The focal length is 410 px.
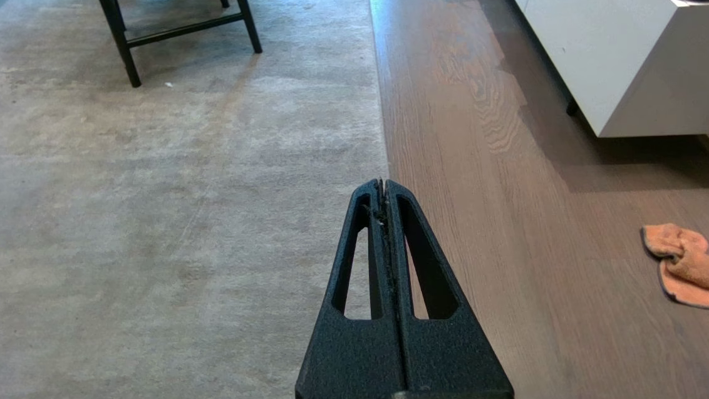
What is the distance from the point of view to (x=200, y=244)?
88.0 centimetres

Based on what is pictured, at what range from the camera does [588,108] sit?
0.98 meters

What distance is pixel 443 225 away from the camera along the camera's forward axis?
0.91 metres

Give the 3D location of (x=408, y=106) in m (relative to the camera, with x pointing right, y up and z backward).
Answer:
(0.153, 0.269, -1.187)

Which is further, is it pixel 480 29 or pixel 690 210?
pixel 480 29

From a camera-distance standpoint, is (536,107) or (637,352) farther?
(536,107)

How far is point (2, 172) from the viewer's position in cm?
102.3

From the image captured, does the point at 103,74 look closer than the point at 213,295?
No

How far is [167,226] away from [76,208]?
243 mm

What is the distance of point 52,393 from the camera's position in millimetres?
684

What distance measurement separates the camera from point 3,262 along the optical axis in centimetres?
85.1

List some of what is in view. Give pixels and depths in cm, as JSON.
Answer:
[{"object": "cloth", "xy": [687, 268], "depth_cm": 80.2}]

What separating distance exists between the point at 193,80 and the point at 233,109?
0.710ft

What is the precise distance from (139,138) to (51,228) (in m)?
0.33

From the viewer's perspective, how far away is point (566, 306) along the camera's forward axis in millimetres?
788

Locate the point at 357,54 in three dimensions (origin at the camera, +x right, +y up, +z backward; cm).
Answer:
(0.7, 48.0, -136.3)

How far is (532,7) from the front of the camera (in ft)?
4.17

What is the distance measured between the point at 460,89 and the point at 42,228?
1.17 meters
